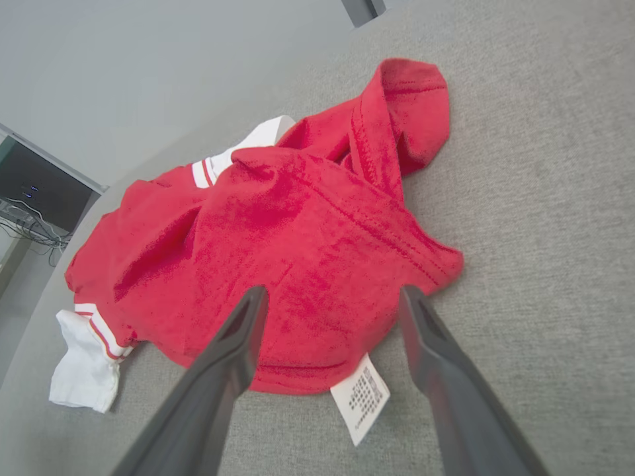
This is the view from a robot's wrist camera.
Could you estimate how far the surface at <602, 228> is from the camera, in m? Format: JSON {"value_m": 0.120}
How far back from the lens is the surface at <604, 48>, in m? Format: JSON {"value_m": 0.159}
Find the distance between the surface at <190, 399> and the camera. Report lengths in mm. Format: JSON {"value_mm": 63}
